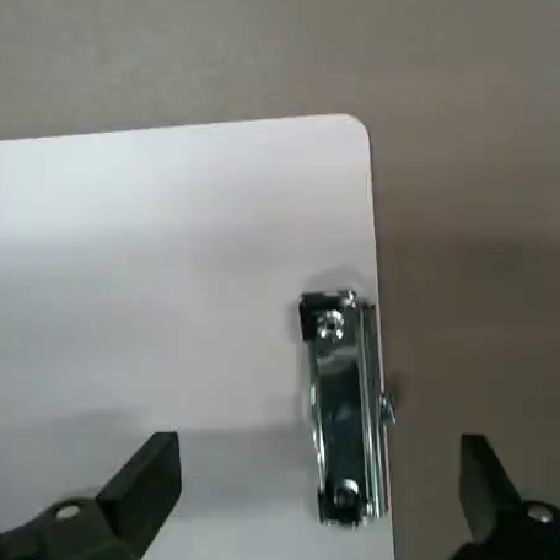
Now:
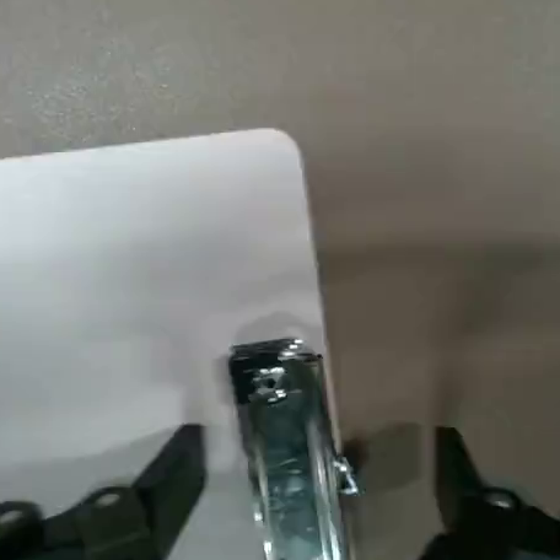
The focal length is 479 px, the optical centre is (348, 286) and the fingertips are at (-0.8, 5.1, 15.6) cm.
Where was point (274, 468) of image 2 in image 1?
[328, 398]
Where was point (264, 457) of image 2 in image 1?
[321, 389]
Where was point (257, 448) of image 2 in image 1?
[316, 381]
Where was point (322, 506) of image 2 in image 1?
[366, 431]
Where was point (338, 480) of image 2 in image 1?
[381, 413]
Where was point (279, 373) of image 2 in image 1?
[338, 318]
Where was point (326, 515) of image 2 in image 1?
[368, 438]
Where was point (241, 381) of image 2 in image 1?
[308, 321]
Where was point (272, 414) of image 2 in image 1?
[330, 352]
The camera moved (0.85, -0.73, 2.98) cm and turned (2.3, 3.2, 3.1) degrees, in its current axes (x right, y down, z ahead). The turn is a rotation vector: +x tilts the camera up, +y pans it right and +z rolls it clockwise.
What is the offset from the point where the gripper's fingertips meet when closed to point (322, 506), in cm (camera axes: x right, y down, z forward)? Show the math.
Same point in image 1: (366, 431)
Lens distortion: small
Without the rotation = (366, 431) rotated by (-2.3, -3.2, -3.1) degrees = (348, 452)
Disparity in y = 452 − 506 = -54 px
Pixels from centre = 452 − 286 = 166 px
Depth = (focal length × move down − pixels from centre × move ahead) ÷ disparity = (479 × (-0.73) − 166 × 2.98) ÷ (-54) = (-349.67 − 494.68) ÷ (-54) = -844.35 ÷ (-54) = 15.6 cm
Right of the camera = (x − centre x) × depth ÷ focal length = (322 − 348) × 15.6 ÷ 479 = -0.8 cm
Down from the camera = (y − centre y) × depth ÷ focal length = (506 − 286) × 15.6 ÷ 479 = 7.2 cm
From the fingertips = (right, down, depth) − fingertips = (-0.8, 7.2, 15.6) − (-0.8, 5.1, 15.6) = (0.0, 2.1, 0.0) cm
Is that point where the fingertips would close? no
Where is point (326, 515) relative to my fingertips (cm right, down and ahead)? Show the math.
Same point in image 1: (368, 438)
Lens distortion: small
Without the rotation = (368, 438) rotated by (-2.3, -3.2, -3.1) degrees = (350, 459)
Disparity in y = 459 − 515 = -56 px
Pixels from centre = 459 − 286 = 173 px
Depth = (focal length × move down − pixels from centre × move ahead) ÷ disparity = (479 × (-0.73) − 173 × 2.98) ÷ (-56) = (-349.67 − 515.54) ÷ (-56) = -865.21 ÷ (-56) = 15.5 cm
Right of the camera = (x − centre x) × depth ÷ focal length = (326 − 348) × 15.5 ÷ 479 = -0.7 cm
Down from the camera = (y − centre y) × depth ÷ focal length = (515 − 286) × 15.5 ÷ 479 = 7.4 cm
From the fingertips = (right, down, depth) − fingertips = (-0.7, 7.4, 15.5) − (-0.8, 5.1, 15.6) = (0.1, 2.3, -0.1) cm
Is that point where the fingertips would close? no
